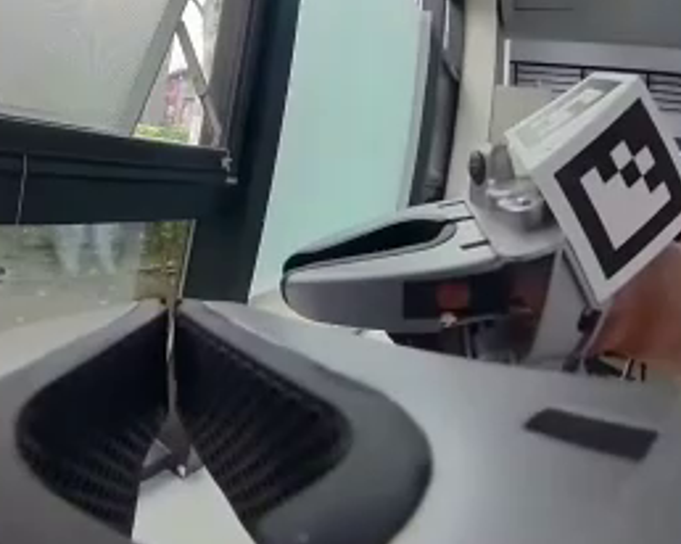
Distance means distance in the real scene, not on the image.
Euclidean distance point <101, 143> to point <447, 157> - 312.4 cm
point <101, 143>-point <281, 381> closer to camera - point <281, 381>
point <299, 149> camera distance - 112.9 cm
